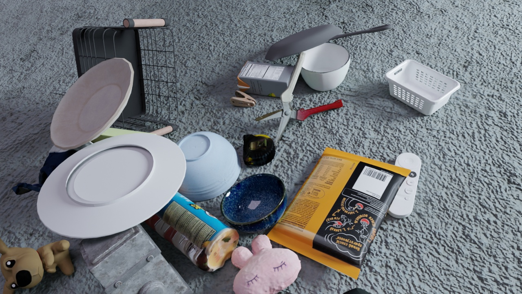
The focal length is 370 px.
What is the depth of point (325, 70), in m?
0.818
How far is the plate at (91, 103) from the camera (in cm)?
65.1
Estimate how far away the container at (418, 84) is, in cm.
76.8
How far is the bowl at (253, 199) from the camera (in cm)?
63.1
